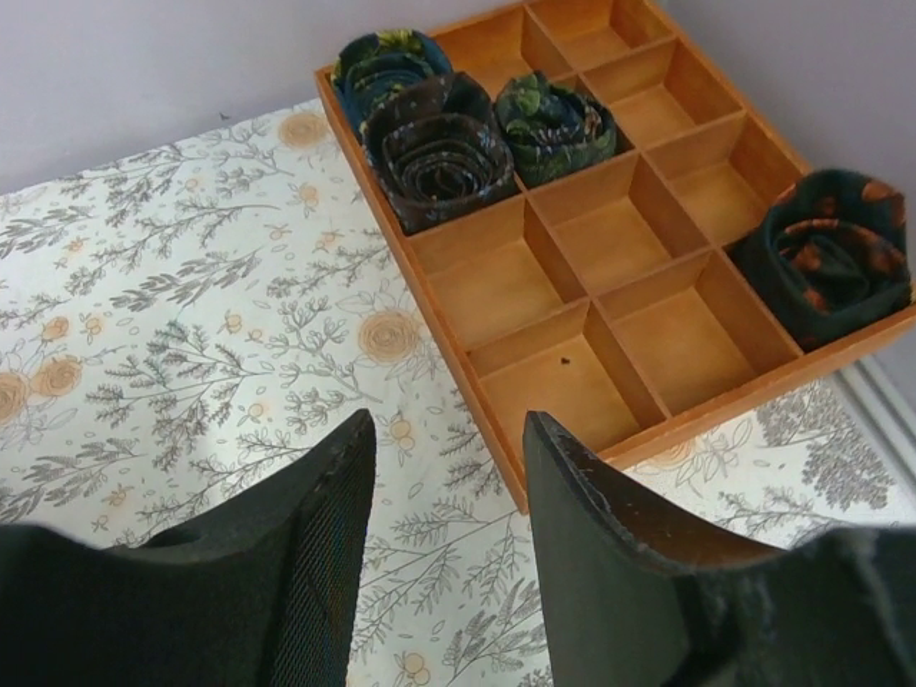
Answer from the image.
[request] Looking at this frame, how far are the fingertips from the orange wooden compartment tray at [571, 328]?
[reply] 0.251m
